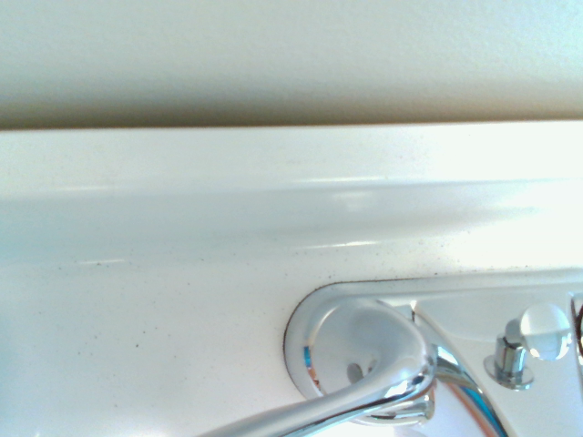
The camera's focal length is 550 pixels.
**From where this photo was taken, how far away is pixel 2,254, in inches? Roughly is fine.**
13

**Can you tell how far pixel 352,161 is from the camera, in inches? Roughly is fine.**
14

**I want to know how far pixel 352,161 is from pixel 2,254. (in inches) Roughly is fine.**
9

